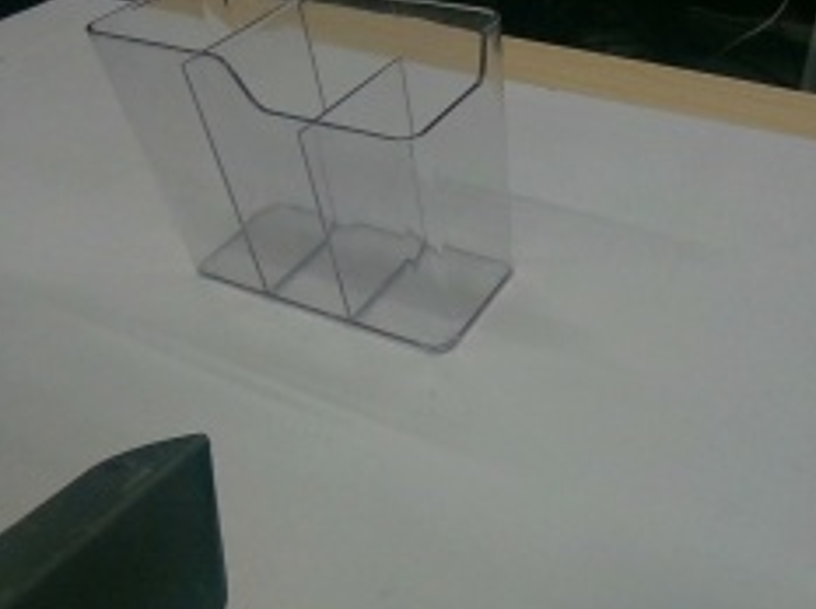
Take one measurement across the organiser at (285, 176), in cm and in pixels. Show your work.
Real span ~ 13.1 cm
Edges: (155, 171), (506, 171)
Apparent span = 506 - 155 = 351 px
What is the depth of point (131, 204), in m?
0.36
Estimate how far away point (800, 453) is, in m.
0.24
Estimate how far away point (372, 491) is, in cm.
24.0
